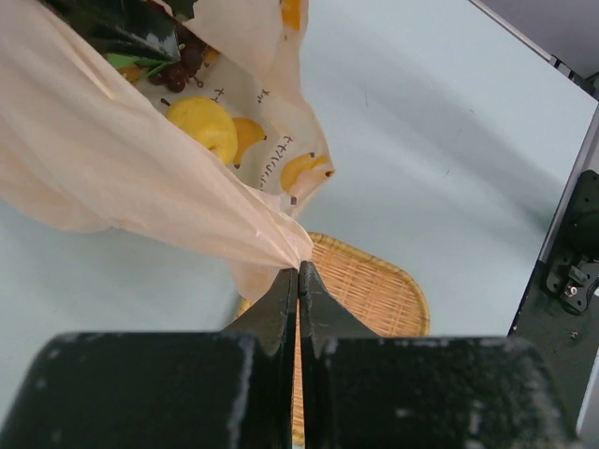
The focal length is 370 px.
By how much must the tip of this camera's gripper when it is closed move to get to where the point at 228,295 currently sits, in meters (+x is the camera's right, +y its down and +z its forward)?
(-0.075, 0.055, 0.221)

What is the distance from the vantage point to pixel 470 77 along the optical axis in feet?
1.675

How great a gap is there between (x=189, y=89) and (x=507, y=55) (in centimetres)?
46.3

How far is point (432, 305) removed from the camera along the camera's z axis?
0.422m

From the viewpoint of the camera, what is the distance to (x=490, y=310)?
440 millimetres

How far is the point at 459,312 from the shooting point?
0.429 m

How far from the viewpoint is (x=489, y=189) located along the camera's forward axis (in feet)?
1.566

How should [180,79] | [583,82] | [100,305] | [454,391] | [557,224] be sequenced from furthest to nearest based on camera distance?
[583,82] > [557,224] > [180,79] > [100,305] > [454,391]

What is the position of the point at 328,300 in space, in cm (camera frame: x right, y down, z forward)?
(0.7, 2.2, 10.3)

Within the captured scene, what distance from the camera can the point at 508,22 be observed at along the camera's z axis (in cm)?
57.6

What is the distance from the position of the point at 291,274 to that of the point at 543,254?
0.473 metres

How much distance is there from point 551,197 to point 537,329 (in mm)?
184

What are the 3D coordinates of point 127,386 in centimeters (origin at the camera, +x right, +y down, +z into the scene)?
(-1.5, 1.4, 3.1)

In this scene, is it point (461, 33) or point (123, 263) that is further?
point (461, 33)

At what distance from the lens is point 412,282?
398 mm

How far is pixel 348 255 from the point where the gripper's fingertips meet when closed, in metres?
0.247

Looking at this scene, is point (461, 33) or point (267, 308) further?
point (461, 33)

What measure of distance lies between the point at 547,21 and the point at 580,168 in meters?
0.251

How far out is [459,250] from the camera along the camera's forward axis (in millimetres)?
446

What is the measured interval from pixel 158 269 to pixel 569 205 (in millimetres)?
538

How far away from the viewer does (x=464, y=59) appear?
51.4 centimetres

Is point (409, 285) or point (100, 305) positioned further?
point (409, 285)

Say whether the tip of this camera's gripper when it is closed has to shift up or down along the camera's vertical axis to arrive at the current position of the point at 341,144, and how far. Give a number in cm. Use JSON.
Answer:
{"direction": "up", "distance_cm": 11.3}

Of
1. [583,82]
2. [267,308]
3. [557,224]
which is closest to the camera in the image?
[267,308]

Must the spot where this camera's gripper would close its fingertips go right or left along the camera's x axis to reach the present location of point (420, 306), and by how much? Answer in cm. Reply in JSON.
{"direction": "right", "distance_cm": 13.0}

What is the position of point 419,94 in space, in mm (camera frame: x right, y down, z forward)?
(154, -173, 482)

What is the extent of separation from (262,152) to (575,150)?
46.5 centimetres
